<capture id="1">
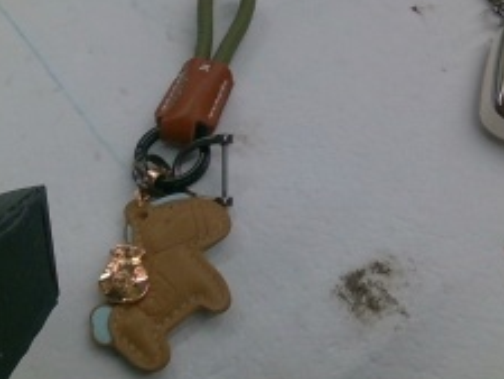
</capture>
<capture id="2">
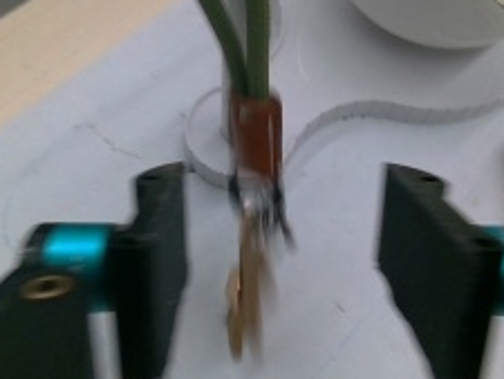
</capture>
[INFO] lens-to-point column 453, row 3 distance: 0.220 metres
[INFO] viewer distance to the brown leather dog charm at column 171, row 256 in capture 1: 0.154 metres
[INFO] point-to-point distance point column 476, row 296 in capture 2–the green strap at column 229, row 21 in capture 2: 0.115 metres
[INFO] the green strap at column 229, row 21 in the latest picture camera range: 0.156 metres
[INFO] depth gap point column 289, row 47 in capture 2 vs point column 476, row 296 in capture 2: 0.199 metres
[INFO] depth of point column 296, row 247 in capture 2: 0.244 metres
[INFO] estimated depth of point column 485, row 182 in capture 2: 0.264 metres
